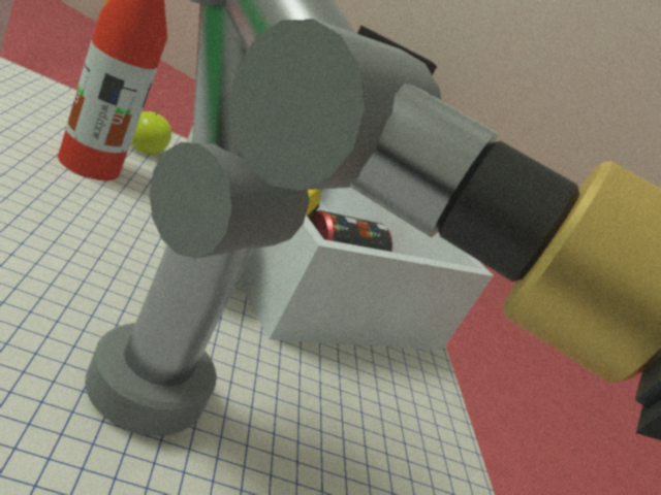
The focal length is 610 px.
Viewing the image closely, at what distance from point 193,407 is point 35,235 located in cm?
26.6

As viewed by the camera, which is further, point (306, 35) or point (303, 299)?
point (303, 299)

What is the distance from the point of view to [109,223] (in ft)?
2.206

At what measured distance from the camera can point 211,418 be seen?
0.496 m

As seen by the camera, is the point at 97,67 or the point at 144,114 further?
the point at 144,114

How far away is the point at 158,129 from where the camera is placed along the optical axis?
84.0 cm

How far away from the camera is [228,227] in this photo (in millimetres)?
366

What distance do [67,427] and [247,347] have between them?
0.201 m

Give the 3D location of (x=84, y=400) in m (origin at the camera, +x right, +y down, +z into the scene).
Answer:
(-0.184, 0.114, 0.452)

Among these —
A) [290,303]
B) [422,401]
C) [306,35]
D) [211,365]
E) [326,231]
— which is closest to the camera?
[306,35]

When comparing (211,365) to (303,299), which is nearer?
(211,365)

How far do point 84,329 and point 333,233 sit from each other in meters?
0.336

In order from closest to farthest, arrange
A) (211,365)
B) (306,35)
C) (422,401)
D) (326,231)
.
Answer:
(306,35)
(211,365)
(422,401)
(326,231)

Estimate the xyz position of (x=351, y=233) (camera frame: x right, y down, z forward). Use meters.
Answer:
(0.027, -0.018, 0.779)

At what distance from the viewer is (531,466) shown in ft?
6.795

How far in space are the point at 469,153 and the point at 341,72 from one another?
0.208 ft

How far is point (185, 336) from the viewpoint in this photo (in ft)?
1.420

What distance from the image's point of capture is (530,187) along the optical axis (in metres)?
0.252

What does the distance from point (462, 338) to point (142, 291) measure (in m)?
2.229

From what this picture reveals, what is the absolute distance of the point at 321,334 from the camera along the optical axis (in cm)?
65.5

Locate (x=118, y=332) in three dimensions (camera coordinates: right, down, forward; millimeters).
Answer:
(-167, 67, 478)

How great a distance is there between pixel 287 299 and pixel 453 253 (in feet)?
0.854

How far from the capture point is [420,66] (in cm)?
30.5
